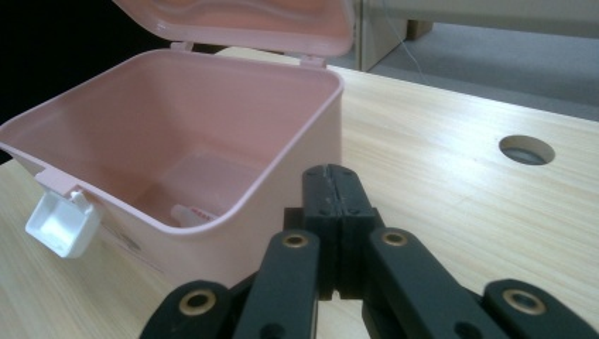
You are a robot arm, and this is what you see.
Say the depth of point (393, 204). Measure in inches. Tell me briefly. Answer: The camera sees point (393, 204) at a depth of 11.2in.
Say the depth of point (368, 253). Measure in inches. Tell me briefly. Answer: The camera sees point (368, 253) at a depth of 2.8in.
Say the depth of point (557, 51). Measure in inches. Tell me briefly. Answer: The camera sees point (557, 51) at a depth of 68.1in.
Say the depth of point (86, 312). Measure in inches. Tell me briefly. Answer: The camera sees point (86, 312) at a depth of 9.4in.
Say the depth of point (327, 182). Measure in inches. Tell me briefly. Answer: The camera sees point (327, 182) at a depth of 4.0in.
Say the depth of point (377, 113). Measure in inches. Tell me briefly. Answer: The camera sees point (377, 113) at a depth of 15.4in.
